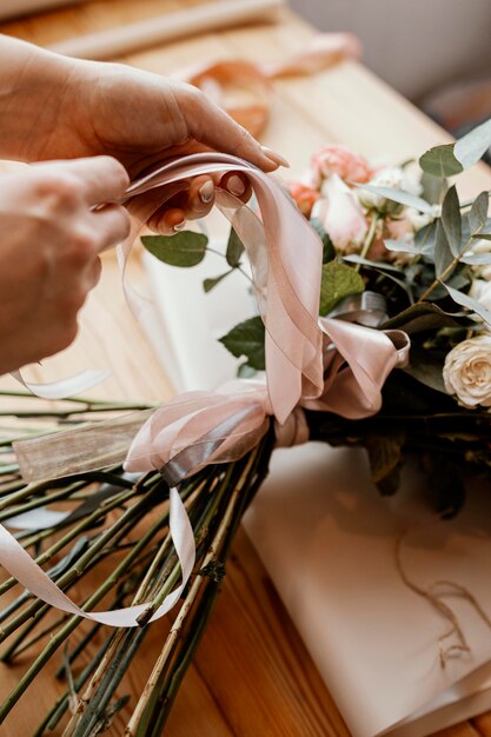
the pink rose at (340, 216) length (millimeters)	60
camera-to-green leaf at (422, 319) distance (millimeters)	922
